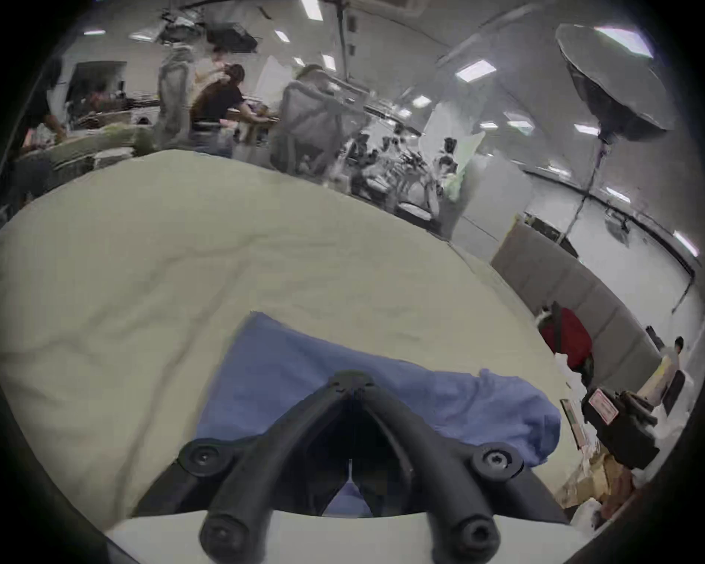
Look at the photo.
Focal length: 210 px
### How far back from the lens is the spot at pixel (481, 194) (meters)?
2.609

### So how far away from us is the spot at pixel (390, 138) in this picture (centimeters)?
299.0

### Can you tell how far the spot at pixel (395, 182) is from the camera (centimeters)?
357.8

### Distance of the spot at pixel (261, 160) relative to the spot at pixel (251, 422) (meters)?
1.351

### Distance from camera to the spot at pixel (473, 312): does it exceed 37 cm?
yep

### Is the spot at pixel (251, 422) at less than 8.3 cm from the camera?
nope

